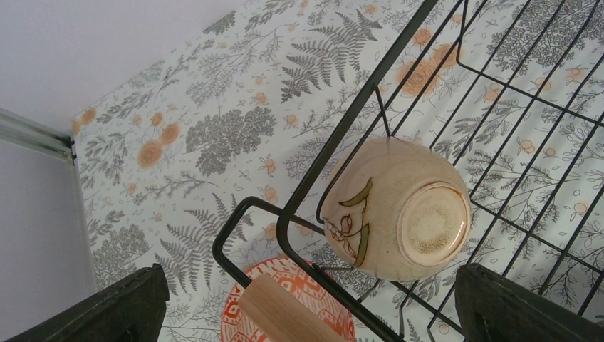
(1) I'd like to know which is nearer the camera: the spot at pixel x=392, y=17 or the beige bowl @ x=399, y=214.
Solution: Closer: the beige bowl @ x=399, y=214
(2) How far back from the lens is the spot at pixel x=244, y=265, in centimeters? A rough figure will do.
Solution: 34 centimeters, roughly.
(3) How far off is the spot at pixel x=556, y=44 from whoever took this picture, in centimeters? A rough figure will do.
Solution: Around 31 centimeters.
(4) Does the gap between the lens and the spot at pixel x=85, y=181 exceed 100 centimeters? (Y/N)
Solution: N.
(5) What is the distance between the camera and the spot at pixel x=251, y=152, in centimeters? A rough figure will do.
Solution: Estimated at 38 centimeters.
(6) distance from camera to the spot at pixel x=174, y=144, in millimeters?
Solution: The camera is 423 millimeters from the spot at pixel x=174, y=144.
